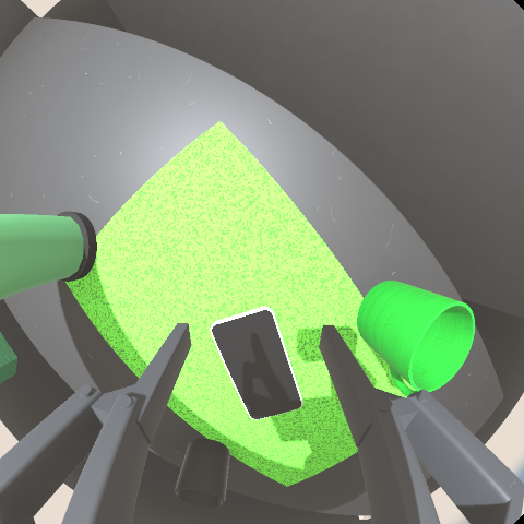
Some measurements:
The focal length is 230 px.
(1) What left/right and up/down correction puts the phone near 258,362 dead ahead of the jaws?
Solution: Right: 0.003 m and down: 0.114 m
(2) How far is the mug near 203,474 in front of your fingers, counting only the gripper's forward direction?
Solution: 0.033 m
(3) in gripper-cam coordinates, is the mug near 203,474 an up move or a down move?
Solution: Down
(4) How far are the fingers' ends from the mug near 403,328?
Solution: 0.140 m
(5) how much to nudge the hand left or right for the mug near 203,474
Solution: Left: 0.065 m
